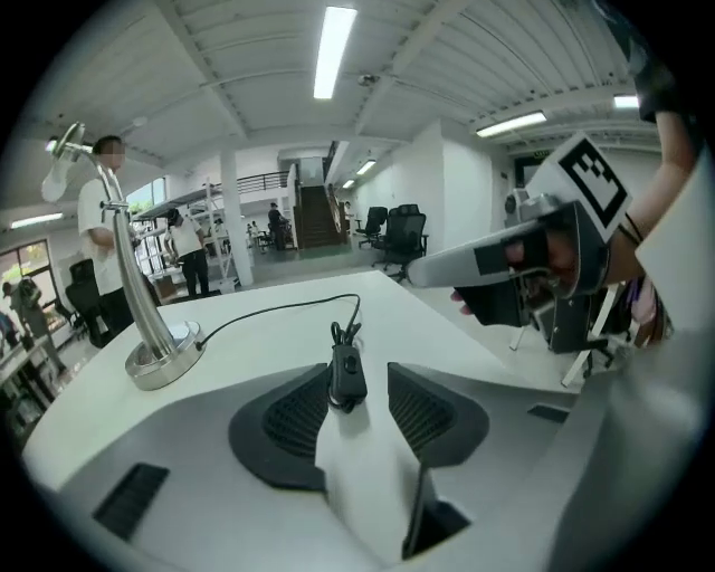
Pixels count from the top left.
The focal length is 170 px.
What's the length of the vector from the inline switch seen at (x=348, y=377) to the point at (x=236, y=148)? roughly 384.4 cm
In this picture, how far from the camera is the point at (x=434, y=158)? roughly 248.9 cm
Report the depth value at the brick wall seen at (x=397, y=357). not in the image
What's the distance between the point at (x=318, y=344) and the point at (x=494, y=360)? roughly 22.7 cm
